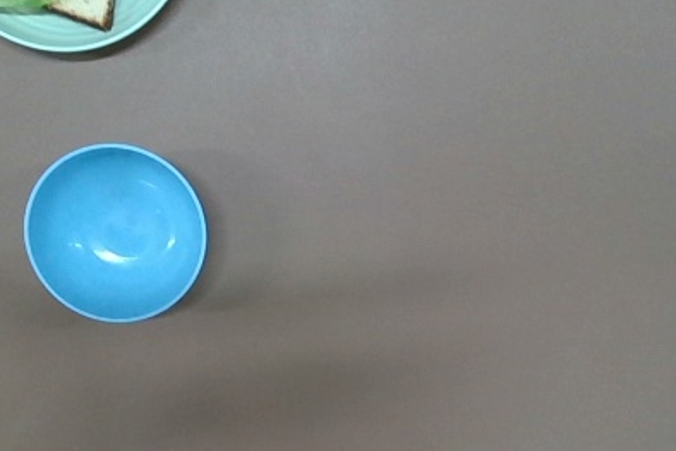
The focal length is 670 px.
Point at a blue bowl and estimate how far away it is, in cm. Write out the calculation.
Pixel: (115, 220)
Edge pixels: (24, 233), (205, 233)
Span in the image = 205 - 24 = 181 px
Real span ≈ 13.4 cm
Distance from the camera = focal length * real span / span in the image = 670 * 13.4 / 181 = 49.6 cm
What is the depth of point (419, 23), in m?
0.518
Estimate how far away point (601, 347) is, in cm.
58.6
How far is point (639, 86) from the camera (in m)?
0.534
